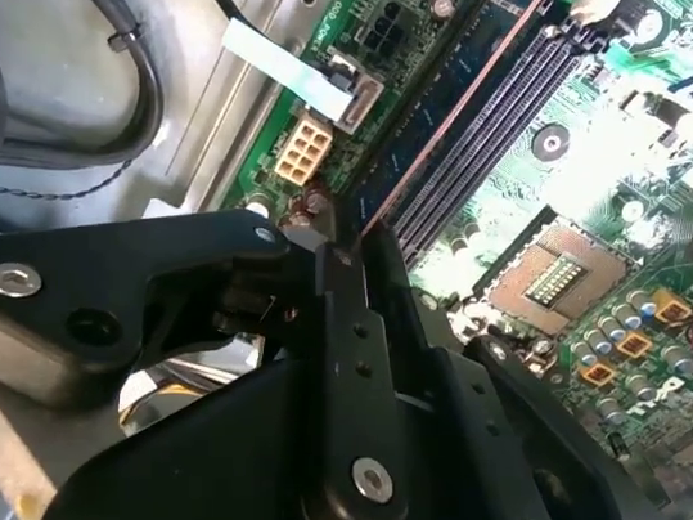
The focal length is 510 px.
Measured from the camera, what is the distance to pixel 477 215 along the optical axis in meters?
0.17

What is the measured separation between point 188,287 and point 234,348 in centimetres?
13.0

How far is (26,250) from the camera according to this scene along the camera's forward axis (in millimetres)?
72

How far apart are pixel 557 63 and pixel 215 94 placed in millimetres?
104

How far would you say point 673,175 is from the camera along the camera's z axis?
16.8 centimetres

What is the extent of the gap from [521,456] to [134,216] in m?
0.16

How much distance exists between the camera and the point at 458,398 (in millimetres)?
86

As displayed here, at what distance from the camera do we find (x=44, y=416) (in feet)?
0.21

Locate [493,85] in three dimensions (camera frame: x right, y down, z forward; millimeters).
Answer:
(42, -50, 145)

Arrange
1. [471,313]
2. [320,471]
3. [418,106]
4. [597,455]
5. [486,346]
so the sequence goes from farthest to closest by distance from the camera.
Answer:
[471,313]
[418,106]
[486,346]
[597,455]
[320,471]

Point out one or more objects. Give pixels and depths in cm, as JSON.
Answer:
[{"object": "ram", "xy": [440, 121], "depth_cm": 12.7}]

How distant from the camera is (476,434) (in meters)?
0.08

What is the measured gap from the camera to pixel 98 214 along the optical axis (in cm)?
18.5

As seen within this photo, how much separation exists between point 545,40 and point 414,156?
5.0 cm

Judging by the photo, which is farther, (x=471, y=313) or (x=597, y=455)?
(x=471, y=313)

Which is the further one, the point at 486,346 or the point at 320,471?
the point at 486,346

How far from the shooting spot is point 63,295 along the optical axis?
0.226 feet

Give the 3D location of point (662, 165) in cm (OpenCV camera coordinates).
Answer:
(10.3, -3.1, 16.6)
